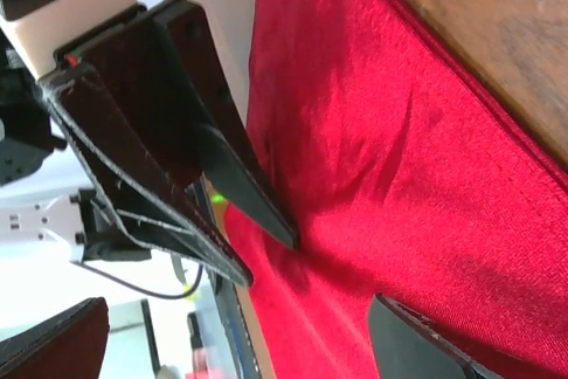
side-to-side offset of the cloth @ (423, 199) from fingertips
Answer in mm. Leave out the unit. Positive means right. 50
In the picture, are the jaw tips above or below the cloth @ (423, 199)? below
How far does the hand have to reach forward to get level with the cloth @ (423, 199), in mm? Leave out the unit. 7
